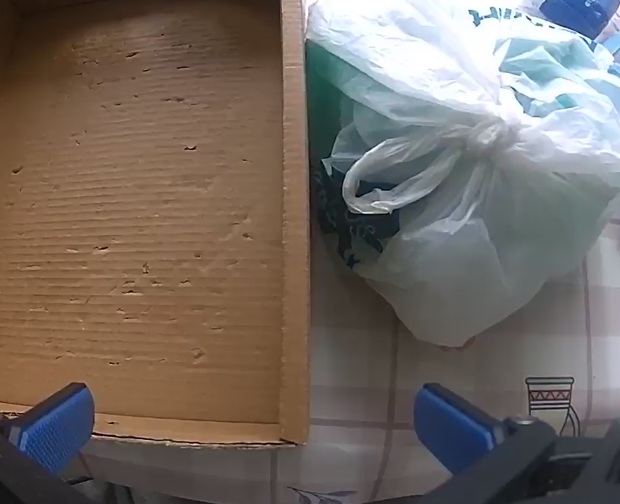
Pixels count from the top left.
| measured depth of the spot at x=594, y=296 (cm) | 31.7 |
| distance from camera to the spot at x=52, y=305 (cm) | 31.7 |
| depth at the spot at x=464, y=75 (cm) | 21.6 |
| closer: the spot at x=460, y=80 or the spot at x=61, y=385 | spot at x=460, y=80 |
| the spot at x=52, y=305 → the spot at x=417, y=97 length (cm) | 27.3 |
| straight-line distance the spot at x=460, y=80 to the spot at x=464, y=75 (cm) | 0.4 |
